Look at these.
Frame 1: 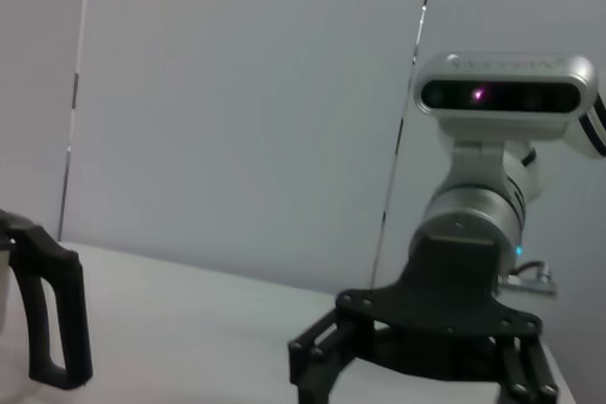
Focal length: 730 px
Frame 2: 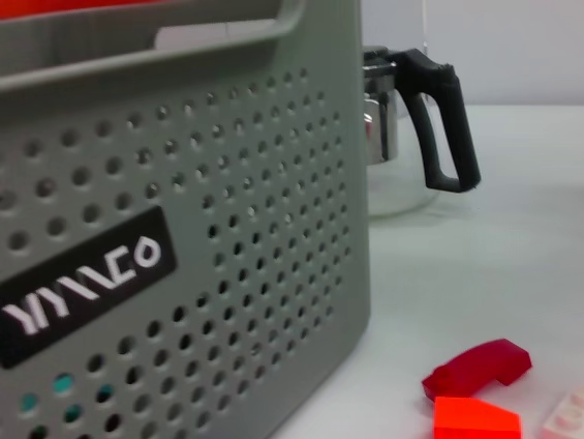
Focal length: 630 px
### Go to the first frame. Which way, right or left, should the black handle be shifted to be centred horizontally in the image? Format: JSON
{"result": "right"}

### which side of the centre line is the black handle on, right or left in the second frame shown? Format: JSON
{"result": "right"}

